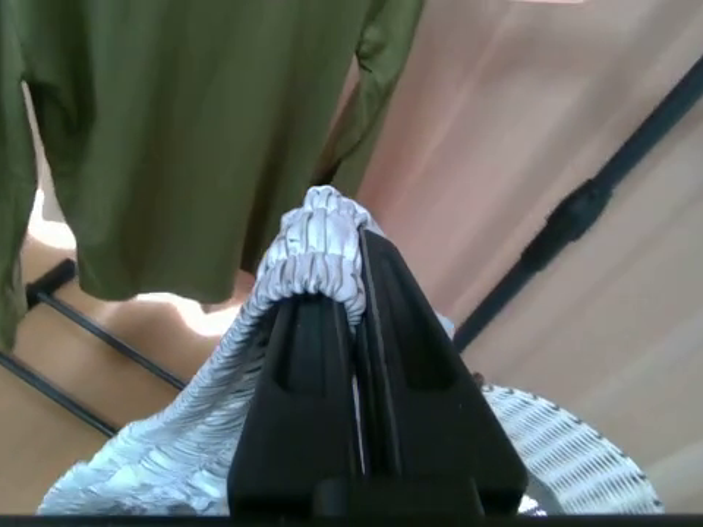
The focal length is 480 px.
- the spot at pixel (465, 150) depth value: 70cm.
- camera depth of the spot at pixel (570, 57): 60cm.
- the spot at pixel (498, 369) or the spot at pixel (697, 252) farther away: The spot at pixel (498, 369).
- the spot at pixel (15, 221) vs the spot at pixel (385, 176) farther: The spot at pixel (385, 176).
